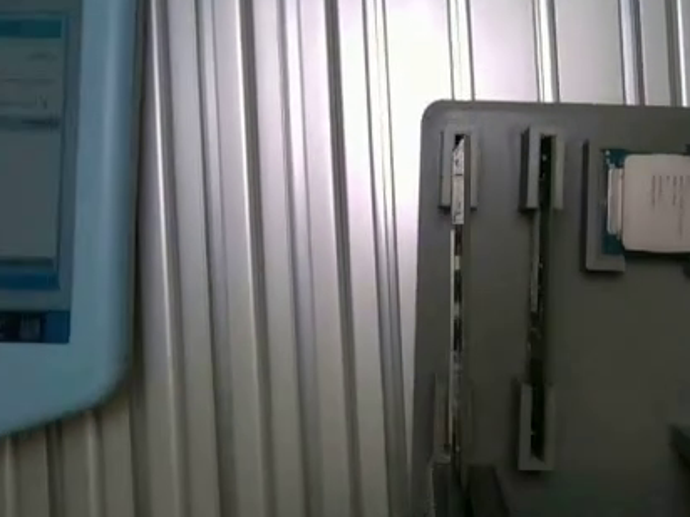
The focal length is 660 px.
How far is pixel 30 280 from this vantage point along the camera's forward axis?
0.289 m

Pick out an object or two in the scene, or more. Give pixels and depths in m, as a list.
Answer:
- ribbed aluminium table (293, 245): 0.313 m
- light-blue framed tablet screen (2, 163): 0.292 m
- square silver-lidded processor (665, 198): 0.271 m
- flat grey plastic parts tray (630, 380): 0.288 m

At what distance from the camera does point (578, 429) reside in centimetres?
29.1

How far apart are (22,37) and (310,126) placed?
12.8cm

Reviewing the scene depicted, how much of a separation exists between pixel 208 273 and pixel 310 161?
0.071 metres

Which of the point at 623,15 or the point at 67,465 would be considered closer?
the point at 623,15

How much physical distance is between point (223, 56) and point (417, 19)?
93 mm

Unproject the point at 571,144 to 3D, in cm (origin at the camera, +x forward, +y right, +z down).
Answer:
(28.8, 10.3, -5.2)

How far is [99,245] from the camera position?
283 millimetres

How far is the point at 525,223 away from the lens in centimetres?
29.2

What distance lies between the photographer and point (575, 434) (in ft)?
0.957

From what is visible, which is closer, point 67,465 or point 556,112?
point 556,112

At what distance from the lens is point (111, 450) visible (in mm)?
323

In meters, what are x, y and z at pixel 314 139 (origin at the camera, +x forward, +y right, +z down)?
(0.310, -0.014, -0.056)

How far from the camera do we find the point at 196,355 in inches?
12.53

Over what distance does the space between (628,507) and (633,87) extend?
0.193m

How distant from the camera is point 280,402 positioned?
315mm

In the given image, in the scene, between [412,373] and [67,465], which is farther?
[67,465]
